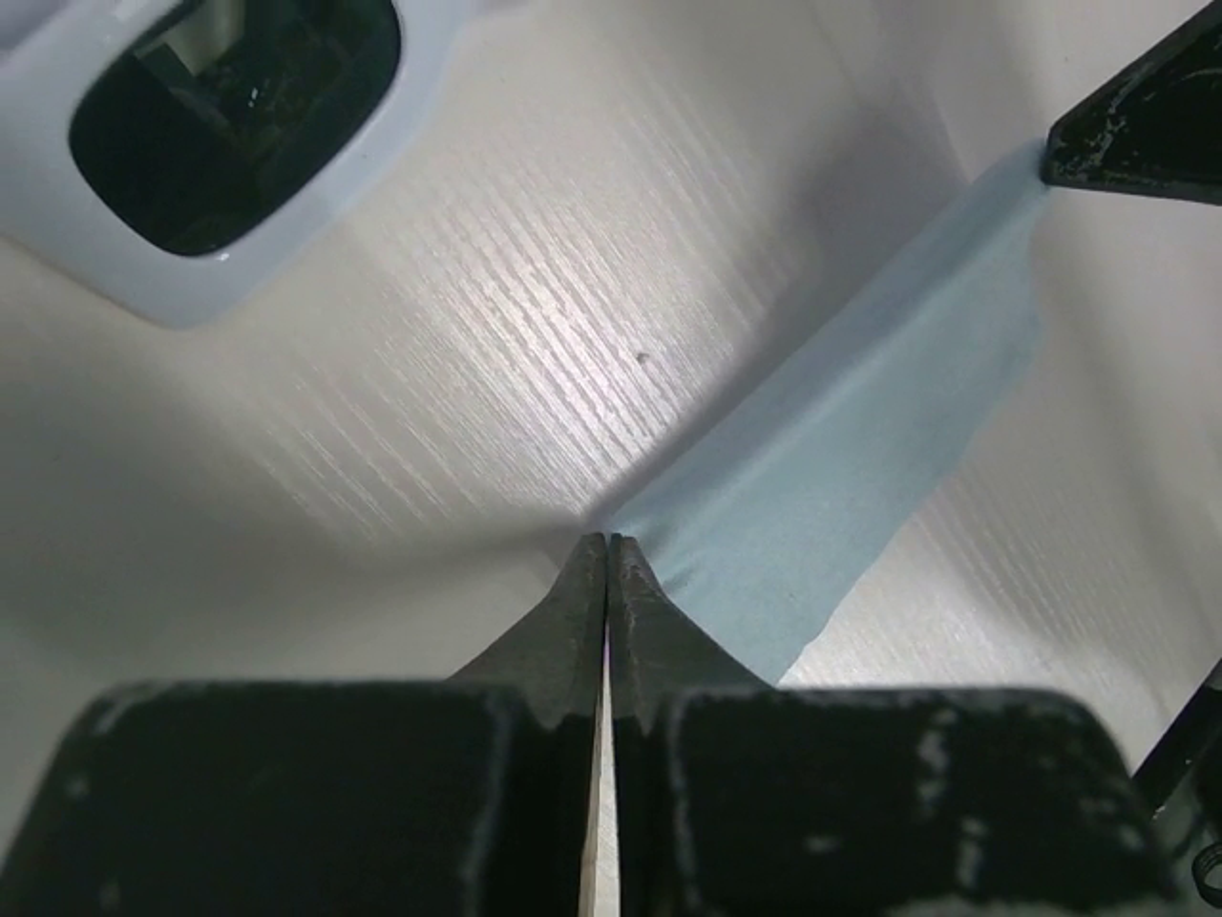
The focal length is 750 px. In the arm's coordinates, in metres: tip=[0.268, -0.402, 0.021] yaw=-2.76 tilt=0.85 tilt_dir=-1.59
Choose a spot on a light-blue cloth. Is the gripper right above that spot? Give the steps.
Light-blue cloth: pixel (760, 526)
Where the gripper would land: (592, 545)
Gap right in the picture ≈ 0.040 m
Gap up in the picture ≈ 0.001 m
Picture right, in the arm's axes = (cos(yaw), sin(yaw)) = (cos(-2.76), sin(-2.76)) = (-0.928, -0.372)
Picture up, in the arm's axes = (-sin(yaw), cos(yaw)) = (0.372, -0.928)
Move = gap right × picture right + gap up × picture up = 0.040 × (-0.928, -0.372) + 0.001 × (0.372, -0.928) = (-0.037, -0.016) m
New position = tip + move = (0.268, -0.402) + (-0.037, -0.016) = (0.231, -0.418) m
Length of the move = √((-0.037)² + (-0.016)²) = 0.040 m
Lined up (within 0.02 m)? 0.040 ≥ 0.02, so no
